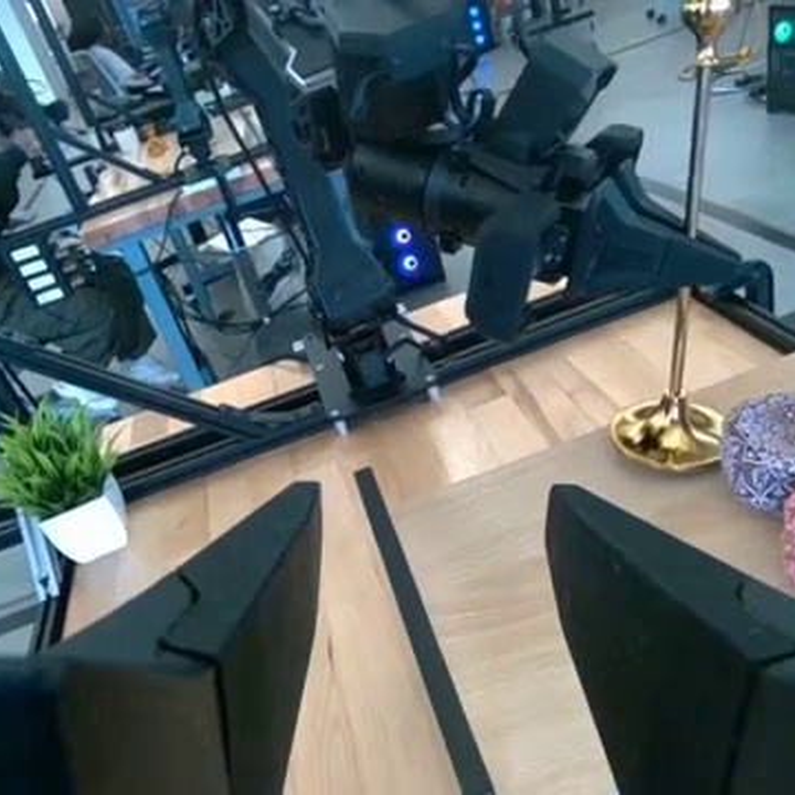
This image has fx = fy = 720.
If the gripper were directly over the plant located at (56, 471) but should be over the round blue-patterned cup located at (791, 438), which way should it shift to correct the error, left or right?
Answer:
Right.
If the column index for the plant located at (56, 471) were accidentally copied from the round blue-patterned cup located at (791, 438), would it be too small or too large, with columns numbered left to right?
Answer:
Too large.
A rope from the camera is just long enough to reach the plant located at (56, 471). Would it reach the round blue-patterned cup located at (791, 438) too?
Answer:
Yes.
